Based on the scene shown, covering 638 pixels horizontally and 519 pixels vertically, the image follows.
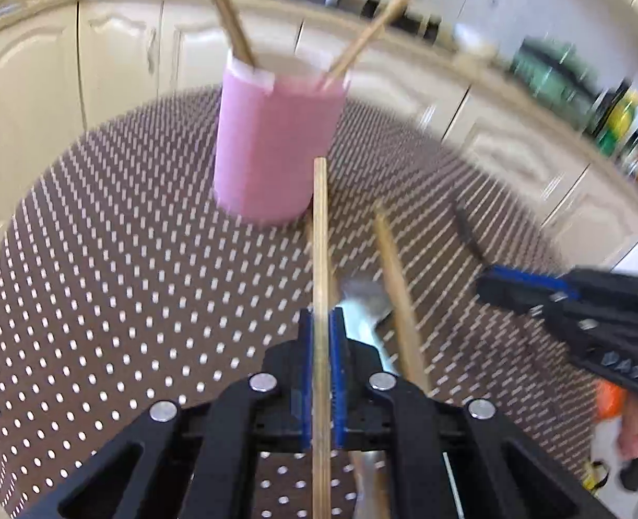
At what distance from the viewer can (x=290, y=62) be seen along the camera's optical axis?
0.188 meters

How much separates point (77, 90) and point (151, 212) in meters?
1.109

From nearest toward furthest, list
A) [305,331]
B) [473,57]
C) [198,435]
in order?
[198,435], [305,331], [473,57]

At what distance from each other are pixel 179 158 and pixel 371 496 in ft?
0.897

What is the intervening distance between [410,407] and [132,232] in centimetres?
19.4

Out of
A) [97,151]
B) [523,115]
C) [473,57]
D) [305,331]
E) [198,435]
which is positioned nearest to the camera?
[198,435]

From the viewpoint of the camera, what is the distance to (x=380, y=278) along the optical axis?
219 millimetres

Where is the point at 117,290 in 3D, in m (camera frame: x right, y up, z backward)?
(-0.117, -0.020, -0.160)

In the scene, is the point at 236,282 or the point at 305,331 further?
the point at 236,282

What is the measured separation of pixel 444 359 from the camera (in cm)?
18.9

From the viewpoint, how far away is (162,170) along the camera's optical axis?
0.755 feet

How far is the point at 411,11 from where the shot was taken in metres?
0.663

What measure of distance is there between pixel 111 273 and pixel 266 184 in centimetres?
11.0

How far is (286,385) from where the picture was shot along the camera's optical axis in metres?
0.085

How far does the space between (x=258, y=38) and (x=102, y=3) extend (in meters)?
0.569

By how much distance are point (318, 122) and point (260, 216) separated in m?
0.073

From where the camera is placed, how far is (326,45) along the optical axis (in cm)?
59.1

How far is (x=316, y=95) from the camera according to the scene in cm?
14.3

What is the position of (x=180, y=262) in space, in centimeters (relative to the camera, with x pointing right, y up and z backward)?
(-8.5, -0.2, -18.5)

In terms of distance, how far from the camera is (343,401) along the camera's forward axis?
0.081 meters

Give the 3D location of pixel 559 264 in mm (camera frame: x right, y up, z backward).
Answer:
(284, -11, -302)

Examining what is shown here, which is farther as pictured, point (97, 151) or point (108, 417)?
point (97, 151)

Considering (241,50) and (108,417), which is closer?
(108,417)
